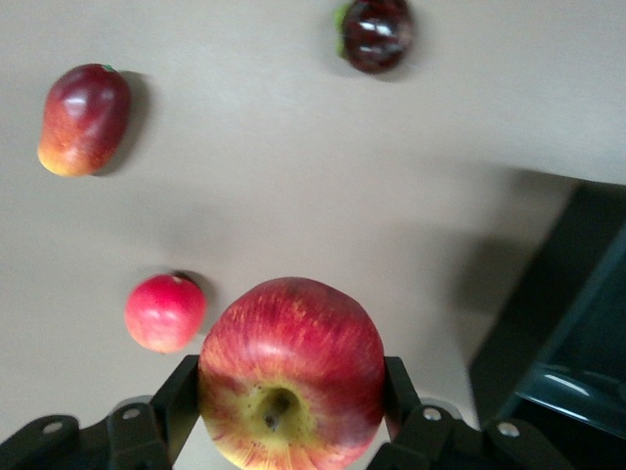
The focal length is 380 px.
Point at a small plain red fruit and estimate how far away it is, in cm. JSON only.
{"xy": [164, 310], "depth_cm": 36.7}
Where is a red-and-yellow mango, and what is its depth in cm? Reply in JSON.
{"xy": [83, 117], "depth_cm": 33.3}
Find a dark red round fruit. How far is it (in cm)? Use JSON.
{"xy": [376, 34], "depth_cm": 27.7}
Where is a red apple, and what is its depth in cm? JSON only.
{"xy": [290, 368], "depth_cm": 12.3}
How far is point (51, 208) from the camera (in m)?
0.427
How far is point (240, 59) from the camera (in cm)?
34.5
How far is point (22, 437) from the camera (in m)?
0.098
